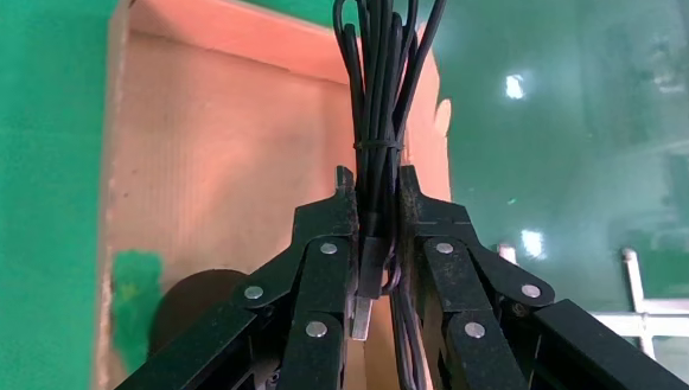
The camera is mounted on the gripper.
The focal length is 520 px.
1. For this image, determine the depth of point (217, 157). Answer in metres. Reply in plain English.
Point (217, 157) sits 0.310 metres from the camera.
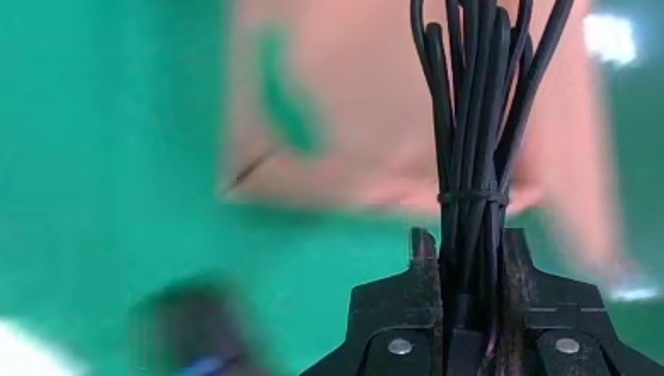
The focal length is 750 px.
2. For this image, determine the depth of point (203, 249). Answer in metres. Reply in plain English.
Point (203, 249) sits 0.397 metres from the camera.
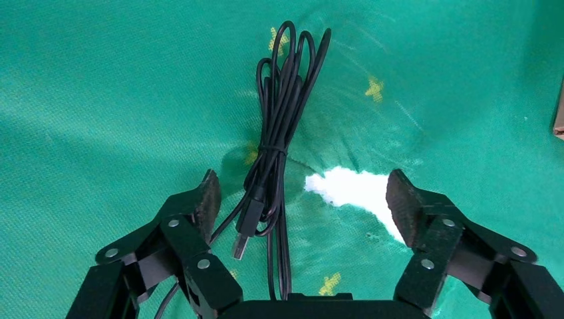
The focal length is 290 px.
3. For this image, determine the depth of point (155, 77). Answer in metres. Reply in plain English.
Point (155, 77) sits 0.155 metres from the camera.
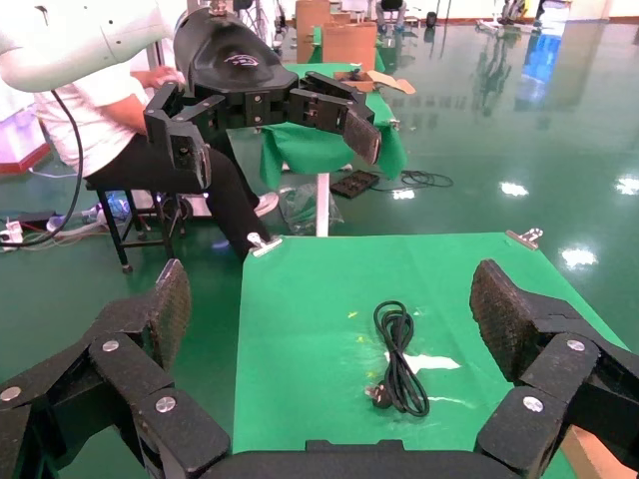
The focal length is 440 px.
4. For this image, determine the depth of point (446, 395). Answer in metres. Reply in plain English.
Point (446, 395) sits 0.596 metres from the camera.
